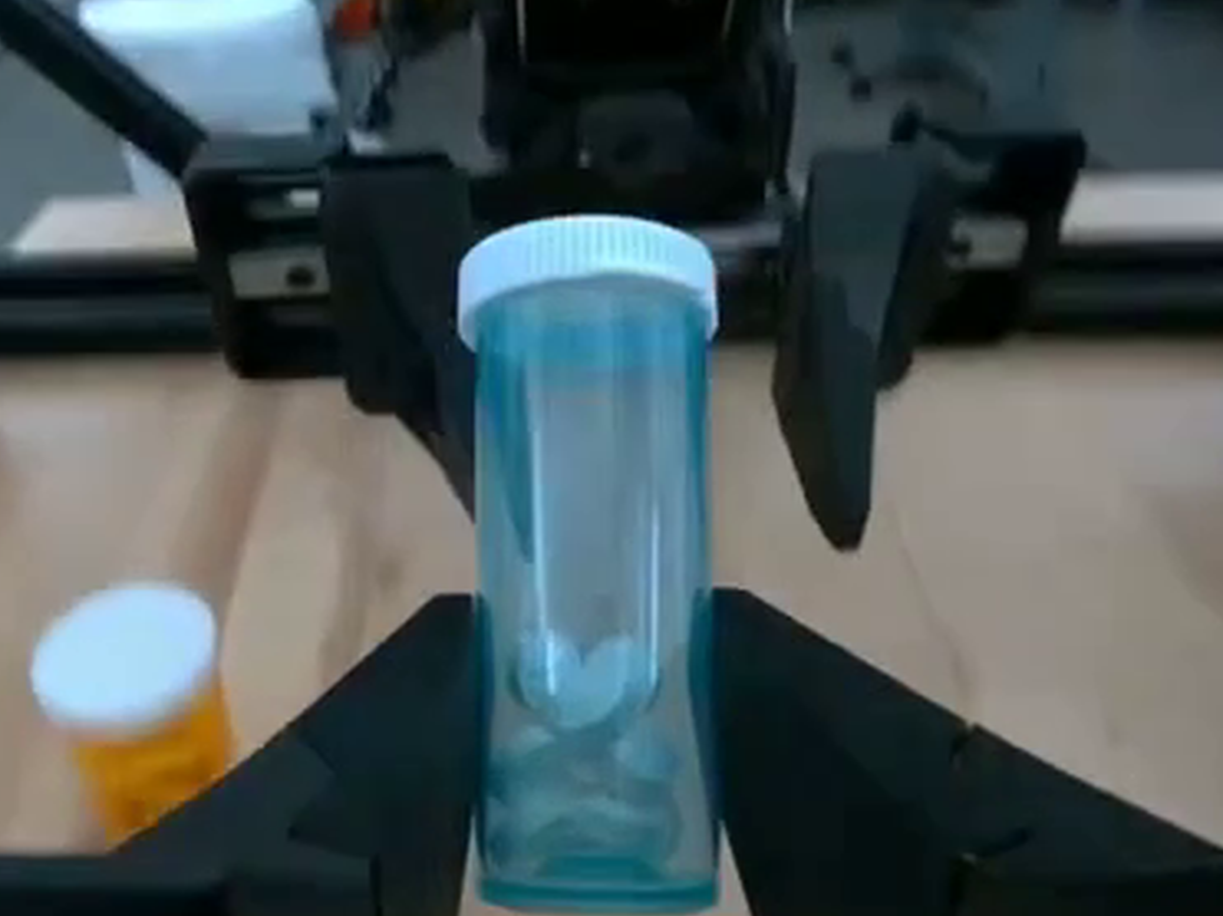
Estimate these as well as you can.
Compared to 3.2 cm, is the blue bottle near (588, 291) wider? No.
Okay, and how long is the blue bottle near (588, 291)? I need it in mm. 61 mm.
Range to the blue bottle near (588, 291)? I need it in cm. 9.9 cm.
